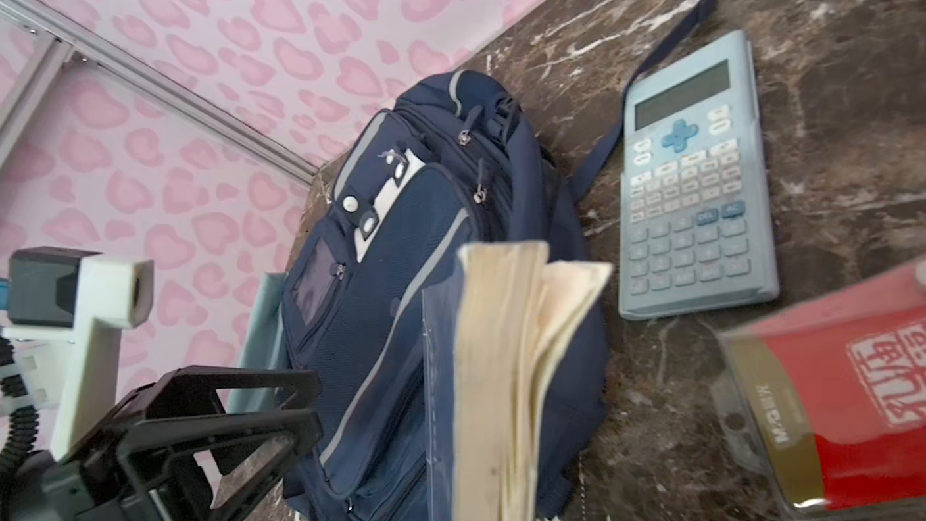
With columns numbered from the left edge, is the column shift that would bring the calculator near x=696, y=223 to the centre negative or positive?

negative

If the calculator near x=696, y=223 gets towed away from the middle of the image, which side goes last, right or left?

left

